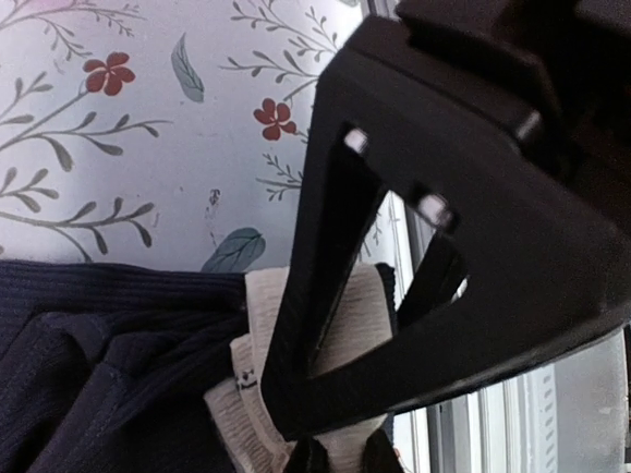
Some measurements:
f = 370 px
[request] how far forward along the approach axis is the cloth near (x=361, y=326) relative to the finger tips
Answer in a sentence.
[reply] The approach-axis offset between the TCP and the cloth near (x=361, y=326) is 1.0 cm.
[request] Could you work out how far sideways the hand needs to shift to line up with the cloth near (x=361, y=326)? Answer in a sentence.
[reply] The lateral shift required before the jaws line up with the cloth near (x=361, y=326) is 0.4 cm to the right.
